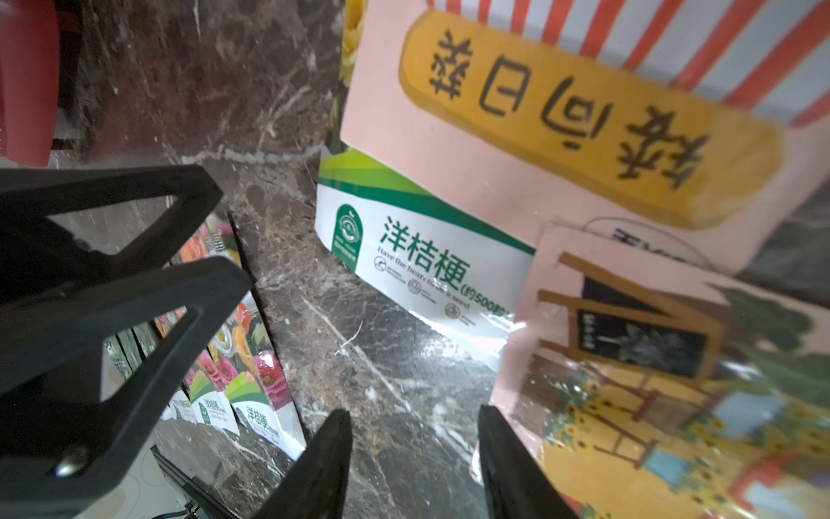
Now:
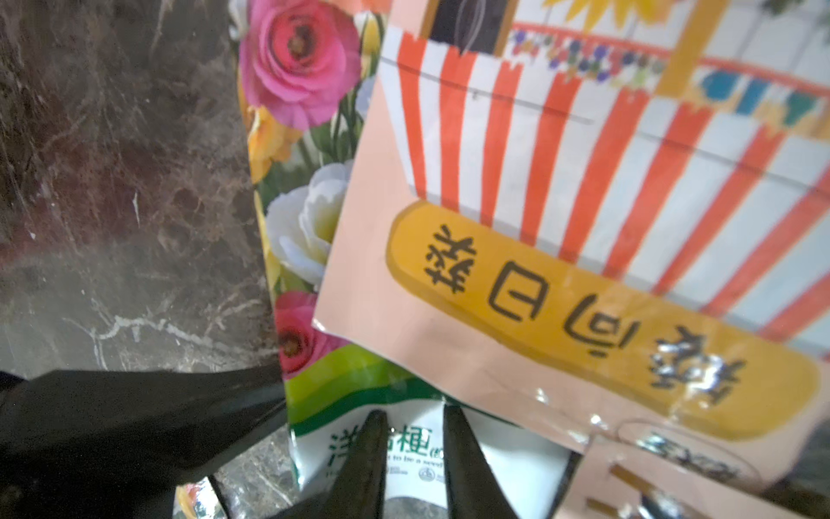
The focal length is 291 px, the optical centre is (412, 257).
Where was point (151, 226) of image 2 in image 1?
[210, 34]
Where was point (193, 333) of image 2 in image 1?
[247, 152]
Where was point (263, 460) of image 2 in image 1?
[308, 282]
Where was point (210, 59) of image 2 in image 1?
out of view
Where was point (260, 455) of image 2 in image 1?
[305, 276]
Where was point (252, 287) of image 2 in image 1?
[301, 72]
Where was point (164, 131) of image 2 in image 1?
out of view
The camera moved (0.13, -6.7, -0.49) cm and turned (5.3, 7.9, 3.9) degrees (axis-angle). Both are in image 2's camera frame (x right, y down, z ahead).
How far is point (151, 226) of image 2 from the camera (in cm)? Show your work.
Same point in image 1: (210, 34)
Lens distortion: small, but non-square pixels can throw off triangulation
Estimated depth: about 13.9 cm
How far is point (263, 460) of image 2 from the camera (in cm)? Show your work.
Same point in image 1: (308, 282)
Lens distortion: small, but non-square pixels can throw off triangulation
Estimated depth: about 15.0 cm
